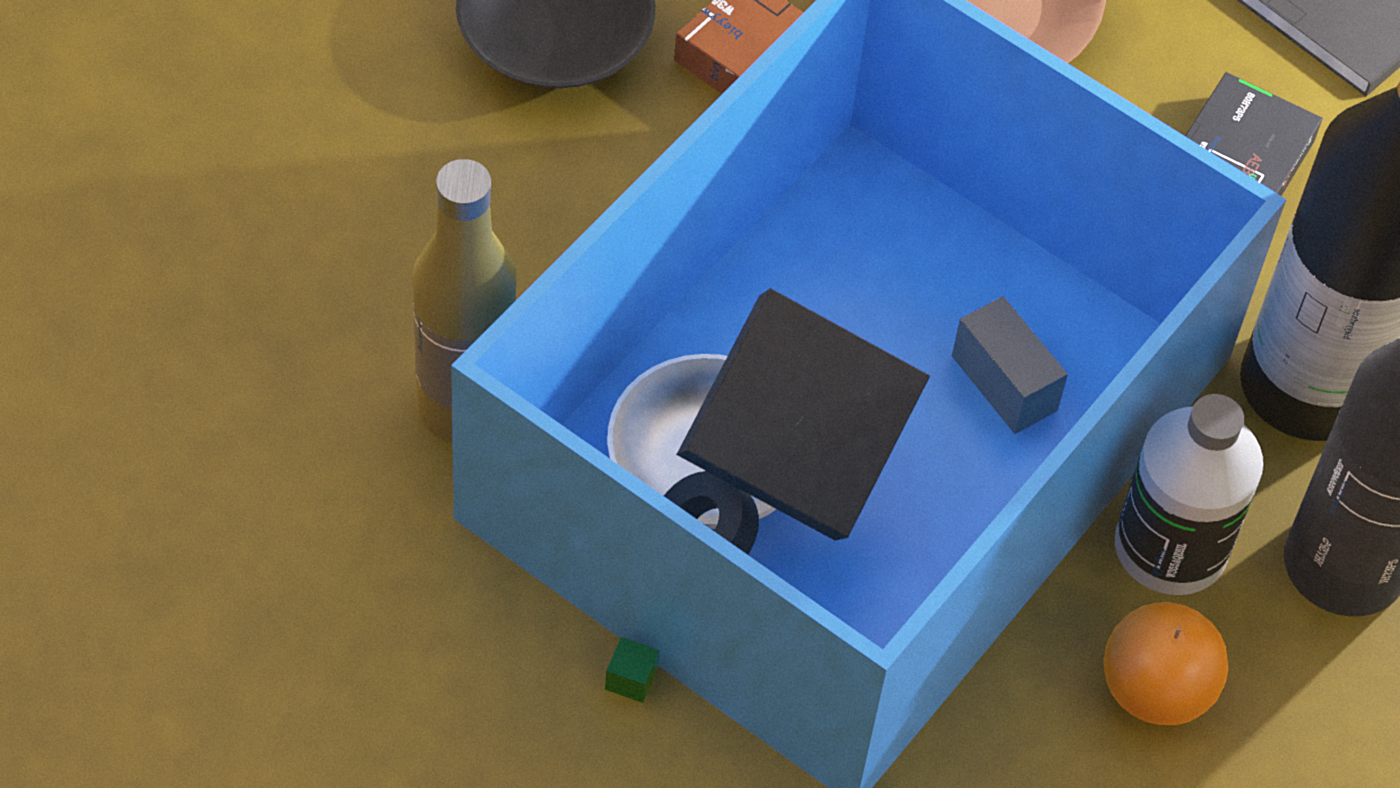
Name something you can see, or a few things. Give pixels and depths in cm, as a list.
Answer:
- box (1255, 131): 210.9 cm
- block (632, 669): 187.8 cm

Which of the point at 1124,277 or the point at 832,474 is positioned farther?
the point at 1124,277

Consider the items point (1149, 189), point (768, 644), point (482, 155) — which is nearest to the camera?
point (768, 644)

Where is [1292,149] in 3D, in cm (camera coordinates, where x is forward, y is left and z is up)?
(210.3, -38.3, 15.8)

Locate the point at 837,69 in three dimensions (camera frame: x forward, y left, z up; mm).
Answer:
(2040, -86, 204)

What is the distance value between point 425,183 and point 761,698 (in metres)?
0.44

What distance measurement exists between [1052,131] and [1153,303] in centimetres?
13.6

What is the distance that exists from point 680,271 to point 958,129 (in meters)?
0.20

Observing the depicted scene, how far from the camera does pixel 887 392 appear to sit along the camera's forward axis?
1.87 metres

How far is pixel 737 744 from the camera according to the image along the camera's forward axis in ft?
6.18

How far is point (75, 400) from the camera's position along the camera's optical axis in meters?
1.98

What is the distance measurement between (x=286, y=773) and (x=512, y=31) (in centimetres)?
55.3

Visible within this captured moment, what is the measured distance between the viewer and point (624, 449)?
1964 mm

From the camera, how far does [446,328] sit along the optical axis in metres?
1.88

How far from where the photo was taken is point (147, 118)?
2099 millimetres

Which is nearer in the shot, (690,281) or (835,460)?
(835,460)

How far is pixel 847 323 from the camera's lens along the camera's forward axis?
204.0cm

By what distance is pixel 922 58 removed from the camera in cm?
202.4
